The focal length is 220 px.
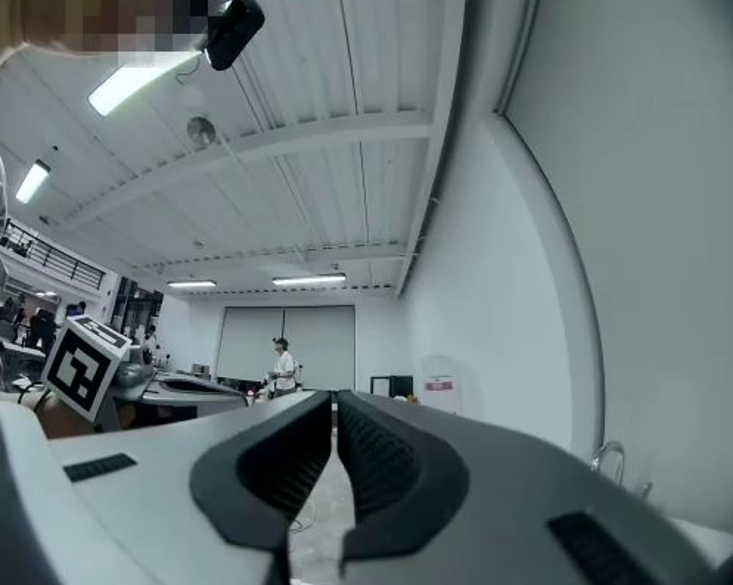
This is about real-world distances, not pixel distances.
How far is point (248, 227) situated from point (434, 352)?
9.100ft

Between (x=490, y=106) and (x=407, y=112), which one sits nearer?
(x=490, y=106)

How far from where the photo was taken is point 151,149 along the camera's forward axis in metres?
1.225

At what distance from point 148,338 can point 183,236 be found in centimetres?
401.4

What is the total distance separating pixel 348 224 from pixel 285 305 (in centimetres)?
306.2

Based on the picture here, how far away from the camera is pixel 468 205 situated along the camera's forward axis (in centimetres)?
143.3

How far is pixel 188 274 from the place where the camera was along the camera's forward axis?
360.8cm

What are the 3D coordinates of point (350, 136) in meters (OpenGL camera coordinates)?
(-0.083, 1.073, -1.338)

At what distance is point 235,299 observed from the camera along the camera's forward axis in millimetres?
4908

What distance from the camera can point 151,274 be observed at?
3368 millimetres

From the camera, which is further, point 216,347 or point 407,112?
point 216,347

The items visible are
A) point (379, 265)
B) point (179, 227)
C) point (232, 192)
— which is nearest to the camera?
point (232, 192)

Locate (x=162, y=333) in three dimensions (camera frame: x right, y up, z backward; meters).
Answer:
(-5.416, -1.196, -4.509)

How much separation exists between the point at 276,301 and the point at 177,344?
118.04 inches

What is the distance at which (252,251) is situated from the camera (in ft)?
10.428

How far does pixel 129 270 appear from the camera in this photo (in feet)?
10.683

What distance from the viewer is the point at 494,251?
1.162 metres

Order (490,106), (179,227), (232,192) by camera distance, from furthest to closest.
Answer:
(179,227)
(232,192)
(490,106)

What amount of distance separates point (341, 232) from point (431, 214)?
3.756 ft

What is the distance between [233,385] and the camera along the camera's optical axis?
4515 mm

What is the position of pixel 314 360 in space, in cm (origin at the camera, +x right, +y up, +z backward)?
(-110.6, -150.2, -470.5)

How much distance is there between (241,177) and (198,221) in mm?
1148

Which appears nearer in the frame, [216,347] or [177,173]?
[177,173]
